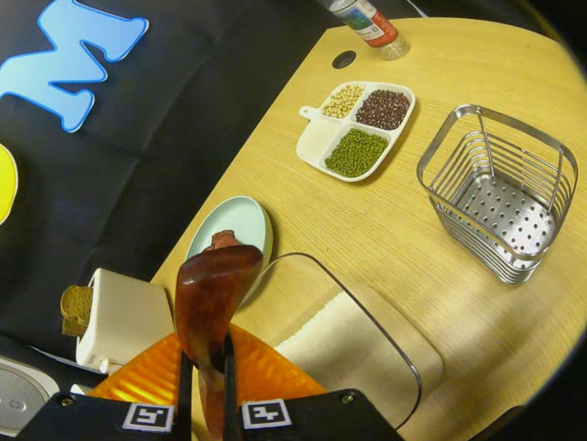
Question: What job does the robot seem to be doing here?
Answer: It seems to be moving an object it has grasped around a table set with kitchen items, though the exact goal isn't clear.

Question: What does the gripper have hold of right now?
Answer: It is holding a glossy, dark reddish-brown object that I can't identify for certain.

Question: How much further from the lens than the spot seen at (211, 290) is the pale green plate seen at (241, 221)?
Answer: 14.7in

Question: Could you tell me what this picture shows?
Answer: A gripper with orange fingers holds a shiny brown object over a light wooden table with a toaster holding bread, a pale green plate, a clear container, a divided tray of beans, a metal basket and a bottle.

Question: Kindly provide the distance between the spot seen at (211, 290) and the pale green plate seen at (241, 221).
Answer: 15.0in

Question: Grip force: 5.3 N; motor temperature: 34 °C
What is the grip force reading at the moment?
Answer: The grip force is 5.3 N.

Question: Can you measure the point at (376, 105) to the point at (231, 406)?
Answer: 14.5in

